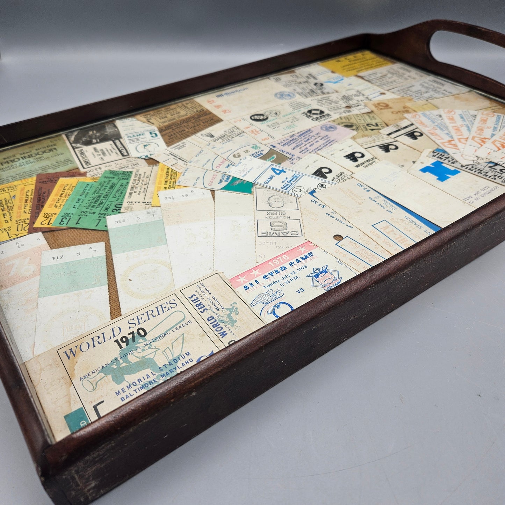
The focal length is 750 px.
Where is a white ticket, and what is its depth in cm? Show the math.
Position in the image: (290, 281)
Edges: (242, 296), (345, 264)
Span in pixels = sqrt((345 - 242)^2 + (296 - 264)^2) = 108 px
Real span ≈ 8.0 cm
Distance = focal length * real span / span in pixels = 750 * 8.0 / 108 = 55.6 cm
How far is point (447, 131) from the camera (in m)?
0.710
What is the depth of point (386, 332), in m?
0.593
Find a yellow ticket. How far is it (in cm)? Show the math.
Position in the image: (355, 63)
Edges: (319, 64), (390, 62)
Span in pixels = sqrt((390 - 319)^2 + (64 - 62)^2) = 71 px
Real span ≈ 8.1 cm
Distance = focal length * real span / span in pixels = 750 * 8.1 / 71 = 85.6 cm
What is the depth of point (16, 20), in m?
0.949
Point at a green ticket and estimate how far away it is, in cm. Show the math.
Position in the image: (101, 201)
Edges: (79, 227), (127, 172)
Span in pixels = sqrt((127 - 79)^2 + (227 - 172)^2) = 73 px
Real span ≈ 6.2 cm
Distance = focal length * real span / span in pixels = 750 * 6.2 / 73 = 63.7 cm
